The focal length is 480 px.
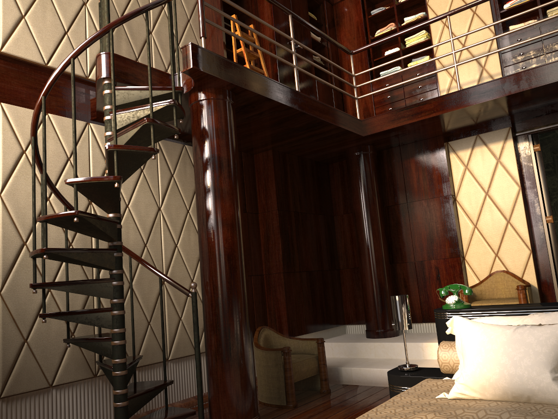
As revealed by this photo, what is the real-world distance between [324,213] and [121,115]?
292 centimetres

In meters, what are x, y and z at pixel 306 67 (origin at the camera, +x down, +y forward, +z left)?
(-1.52, 5.21, -0.30)

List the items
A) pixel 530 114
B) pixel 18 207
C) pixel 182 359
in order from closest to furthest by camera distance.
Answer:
pixel 18 207, pixel 182 359, pixel 530 114

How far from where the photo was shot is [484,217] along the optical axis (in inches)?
182

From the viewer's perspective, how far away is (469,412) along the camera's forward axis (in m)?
1.63

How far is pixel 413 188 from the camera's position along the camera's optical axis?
4975 millimetres

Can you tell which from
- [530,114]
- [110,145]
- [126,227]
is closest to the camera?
[110,145]

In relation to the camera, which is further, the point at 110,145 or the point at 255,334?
the point at 255,334

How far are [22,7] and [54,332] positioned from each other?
2.15m

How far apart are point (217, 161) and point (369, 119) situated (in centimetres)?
200

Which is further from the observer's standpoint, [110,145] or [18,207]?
[18,207]

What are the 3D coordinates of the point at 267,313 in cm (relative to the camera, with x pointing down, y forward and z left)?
(101, 468, 11)

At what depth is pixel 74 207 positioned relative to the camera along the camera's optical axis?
246 cm

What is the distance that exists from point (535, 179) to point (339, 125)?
1931 millimetres

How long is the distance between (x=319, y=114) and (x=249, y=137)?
69 cm

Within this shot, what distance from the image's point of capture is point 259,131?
13.8 ft

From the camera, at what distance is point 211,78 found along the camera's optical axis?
10.1 ft

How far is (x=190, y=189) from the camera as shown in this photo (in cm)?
417

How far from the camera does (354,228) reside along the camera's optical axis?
17.6 feet

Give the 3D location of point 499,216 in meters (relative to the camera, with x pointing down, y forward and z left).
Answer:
(0.07, 4.53, -2.07)

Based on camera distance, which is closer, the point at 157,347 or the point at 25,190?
the point at 25,190

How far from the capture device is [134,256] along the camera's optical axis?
3254 millimetres

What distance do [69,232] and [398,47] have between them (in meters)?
4.26
